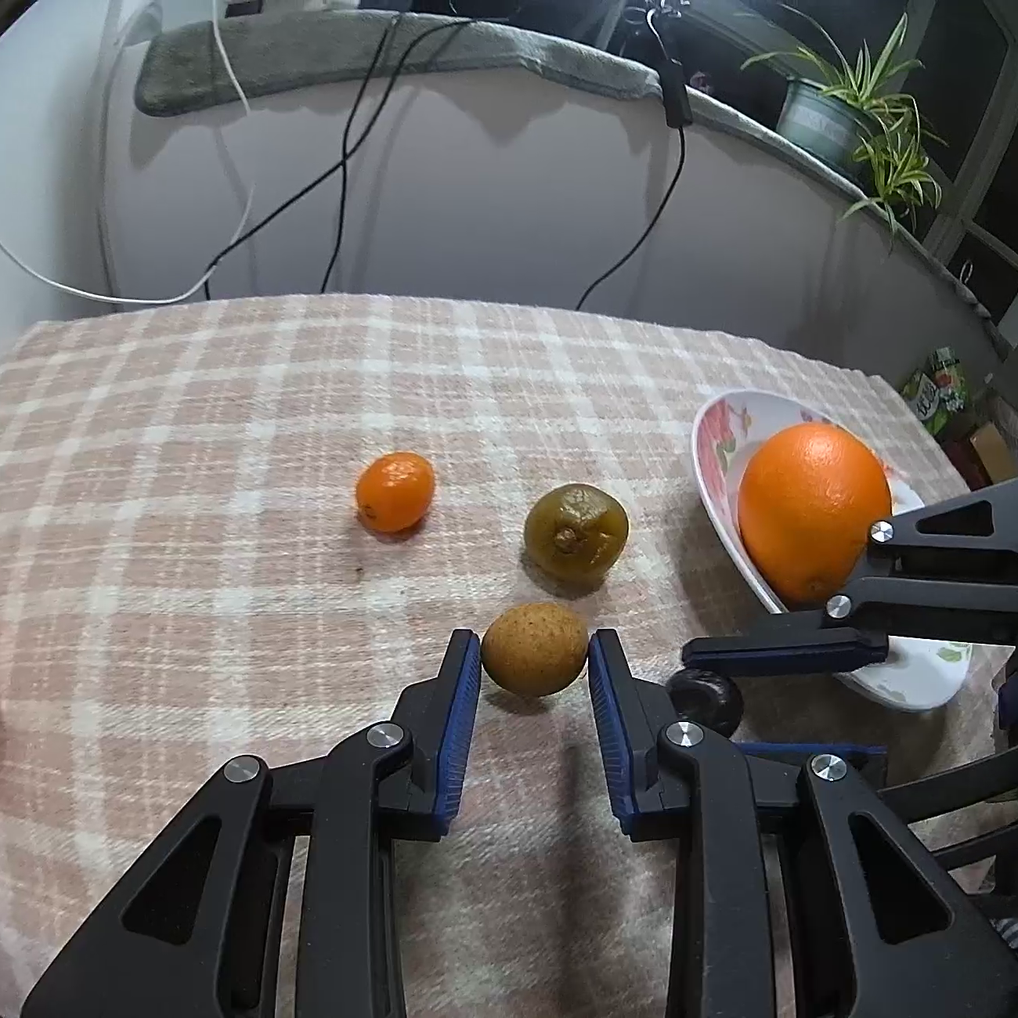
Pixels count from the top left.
Work out the camera-relative left/right, up/down and forward/back move that takes the small brown fruit at pixel (537, 644) to the spot where the tiny orange fruit at pixel (398, 485) is. (Unit: cm) Use signs: + is right and up and forward.
(-4.4, 4.1, 3.1)
Toward which side of the frame must the flowered plate at pixel (920, 676) be moved to get to the small brown fruit at pixel (537, 644)? Say left or right.
left
which way does the tiny orange fruit at pixel (398, 485) move in the image to get to the flowered plate at pixel (920, 676), up or down?
down
With the gripper camera view in mind, would the tiny orange fruit at pixel (398, 485) be wider than 1 cm?
Yes
